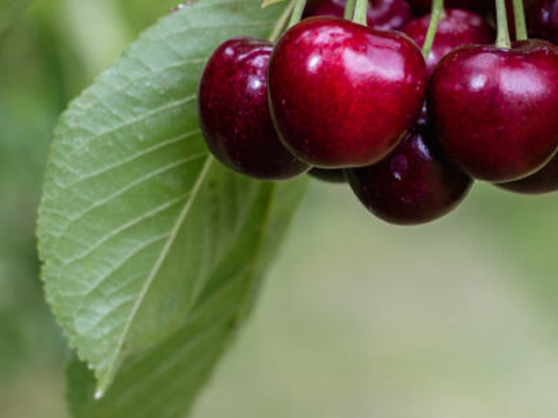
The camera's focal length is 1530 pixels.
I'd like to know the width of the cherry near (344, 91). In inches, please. 0.9 inches
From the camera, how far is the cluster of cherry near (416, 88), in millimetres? 234 millimetres
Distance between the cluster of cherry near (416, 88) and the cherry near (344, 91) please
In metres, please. 0.014 metres
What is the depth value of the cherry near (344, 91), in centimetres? 22.4 centimetres
